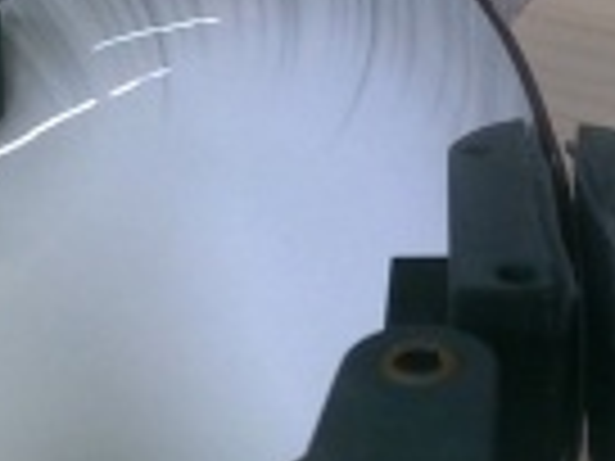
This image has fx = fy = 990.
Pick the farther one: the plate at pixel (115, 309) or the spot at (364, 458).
plate at pixel (115, 309)

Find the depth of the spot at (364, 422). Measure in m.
0.062

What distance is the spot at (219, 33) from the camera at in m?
0.185

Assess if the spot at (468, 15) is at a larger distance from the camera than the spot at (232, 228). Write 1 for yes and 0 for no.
0

